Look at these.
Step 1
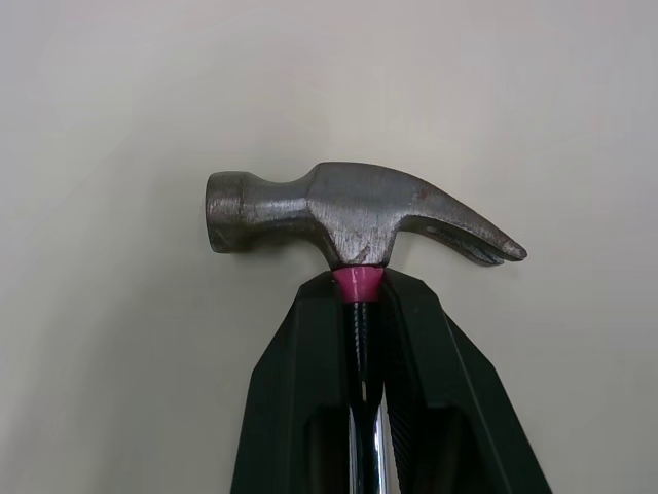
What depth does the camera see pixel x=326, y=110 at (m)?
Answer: 0.118 m
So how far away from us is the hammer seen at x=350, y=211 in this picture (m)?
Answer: 0.092 m
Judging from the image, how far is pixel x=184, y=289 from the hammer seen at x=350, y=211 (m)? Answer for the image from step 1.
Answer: 0.049 m
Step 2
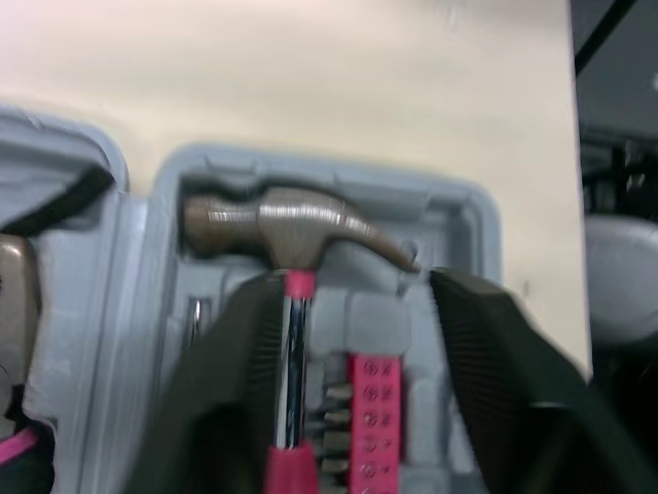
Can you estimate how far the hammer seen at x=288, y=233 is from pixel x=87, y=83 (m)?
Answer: 0.094 m
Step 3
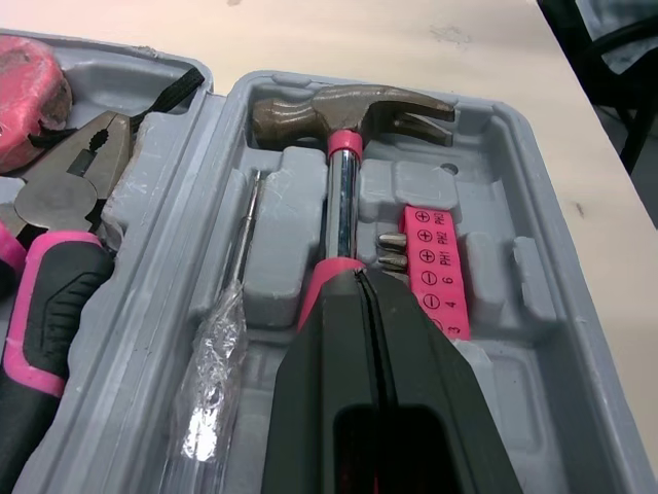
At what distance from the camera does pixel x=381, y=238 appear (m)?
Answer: 0.128 m
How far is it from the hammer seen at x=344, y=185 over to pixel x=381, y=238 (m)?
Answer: 0.023 m
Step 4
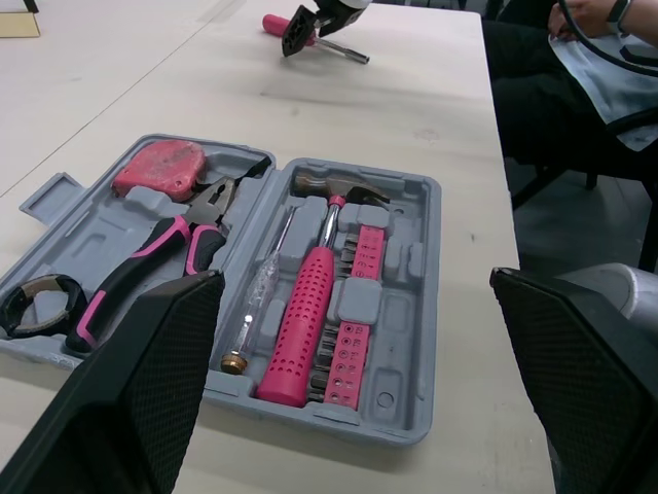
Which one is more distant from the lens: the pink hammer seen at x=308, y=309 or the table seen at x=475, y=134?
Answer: the table
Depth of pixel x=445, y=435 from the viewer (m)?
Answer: 0.197 m
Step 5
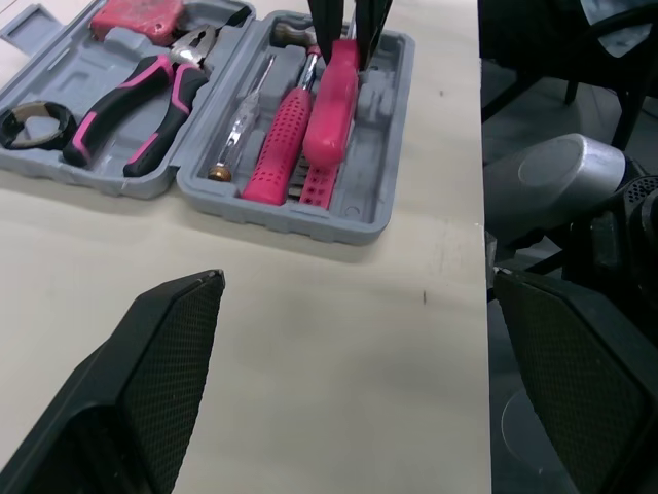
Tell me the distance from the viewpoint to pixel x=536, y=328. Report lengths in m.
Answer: 0.083 m
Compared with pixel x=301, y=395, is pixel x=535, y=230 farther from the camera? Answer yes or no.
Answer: yes
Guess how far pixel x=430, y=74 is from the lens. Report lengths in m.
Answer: 0.326 m
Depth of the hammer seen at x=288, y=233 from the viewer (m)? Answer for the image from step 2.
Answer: 0.129 m
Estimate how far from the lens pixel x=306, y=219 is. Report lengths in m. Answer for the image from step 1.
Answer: 0.091 m
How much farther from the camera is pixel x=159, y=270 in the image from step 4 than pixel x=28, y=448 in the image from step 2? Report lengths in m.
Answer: 0.141 m
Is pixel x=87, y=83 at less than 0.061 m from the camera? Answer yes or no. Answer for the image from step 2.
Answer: no
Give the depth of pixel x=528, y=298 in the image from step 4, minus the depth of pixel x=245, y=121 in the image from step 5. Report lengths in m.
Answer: -0.171 m
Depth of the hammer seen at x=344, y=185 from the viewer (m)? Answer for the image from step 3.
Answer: 0.137 m
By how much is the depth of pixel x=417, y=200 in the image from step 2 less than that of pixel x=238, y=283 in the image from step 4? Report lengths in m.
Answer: 0.090 m
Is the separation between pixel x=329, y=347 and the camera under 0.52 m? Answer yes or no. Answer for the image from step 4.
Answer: yes
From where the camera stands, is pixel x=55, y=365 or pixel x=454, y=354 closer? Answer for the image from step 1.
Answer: pixel x=454, y=354
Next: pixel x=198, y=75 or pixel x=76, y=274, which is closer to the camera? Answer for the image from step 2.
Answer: pixel x=76, y=274
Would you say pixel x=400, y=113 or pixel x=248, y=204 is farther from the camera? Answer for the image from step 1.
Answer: pixel x=400, y=113
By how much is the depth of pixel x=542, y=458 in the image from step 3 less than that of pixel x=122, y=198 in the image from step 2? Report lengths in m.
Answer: 0.025 m
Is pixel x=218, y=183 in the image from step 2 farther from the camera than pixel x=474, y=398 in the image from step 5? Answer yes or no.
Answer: no
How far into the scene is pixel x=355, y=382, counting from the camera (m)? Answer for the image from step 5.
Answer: 0.190 m
